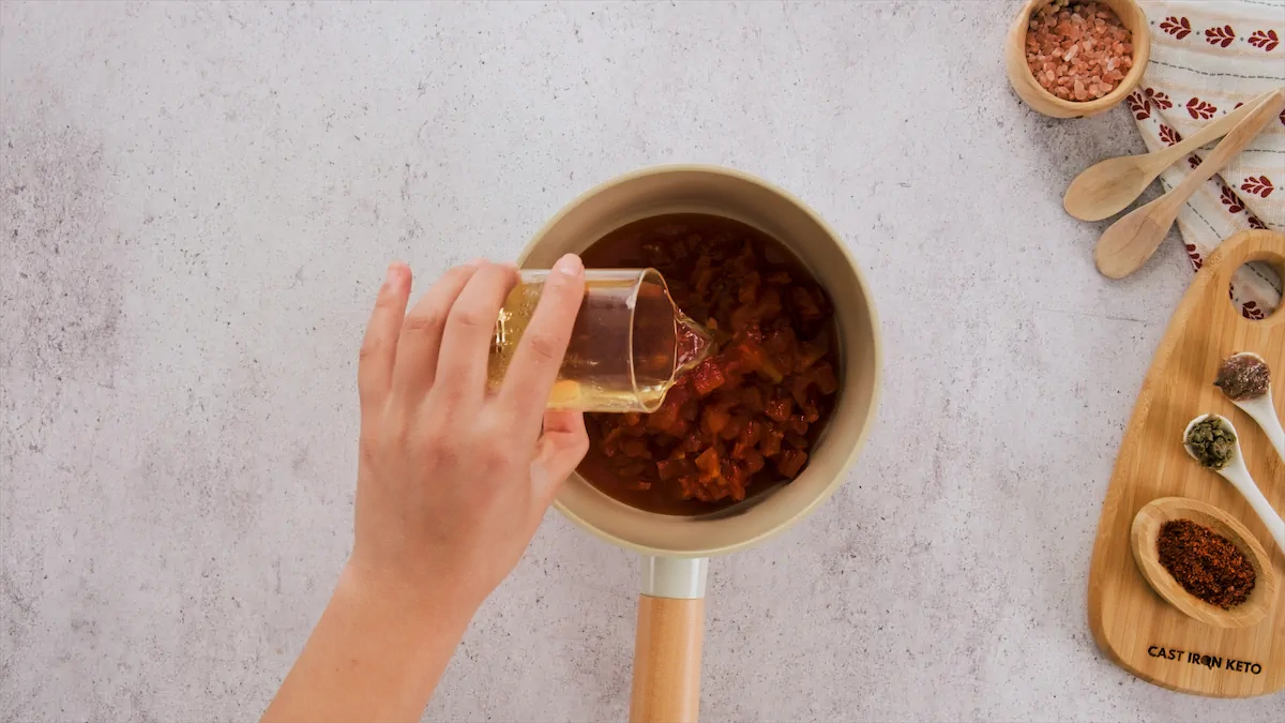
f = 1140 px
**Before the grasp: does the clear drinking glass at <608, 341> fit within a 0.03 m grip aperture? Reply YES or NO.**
NO.

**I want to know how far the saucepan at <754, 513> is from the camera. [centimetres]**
From the viewpoint of this photo, the saucepan at <754, 513> is 54.4 cm away.

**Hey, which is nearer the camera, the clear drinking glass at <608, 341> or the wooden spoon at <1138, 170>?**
Between the clear drinking glass at <608, 341> and the wooden spoon at <1138, 170>, the one that comes first in depth is the clear drinking glass.

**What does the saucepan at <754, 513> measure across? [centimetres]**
The saucepan at <754, 513> has a width of 18.2 cm.

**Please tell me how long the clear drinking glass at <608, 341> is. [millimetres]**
The longest measurement of the clear drinking glass at <608, 341> is around 92 mm.

